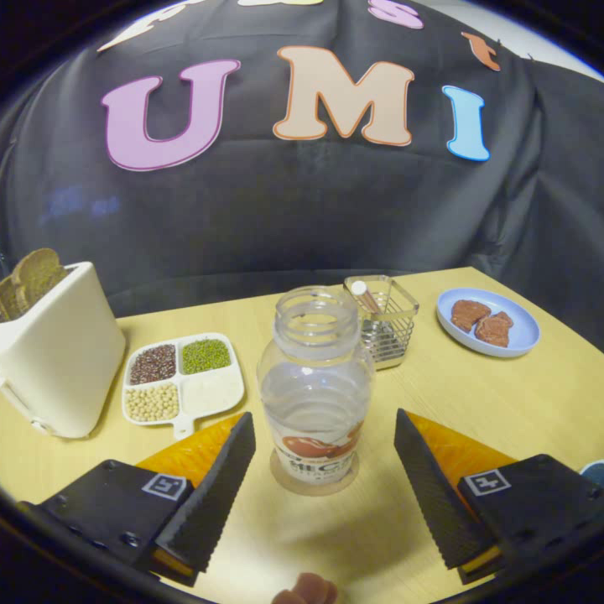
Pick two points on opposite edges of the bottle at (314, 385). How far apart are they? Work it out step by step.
True size ≈ 5.6 cm
Edges: (259, 385), (372, 385)
Apparent size = 372 − 259 = 113 px
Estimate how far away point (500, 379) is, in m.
0.329
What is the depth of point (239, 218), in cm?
51.3
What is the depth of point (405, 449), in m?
0.118
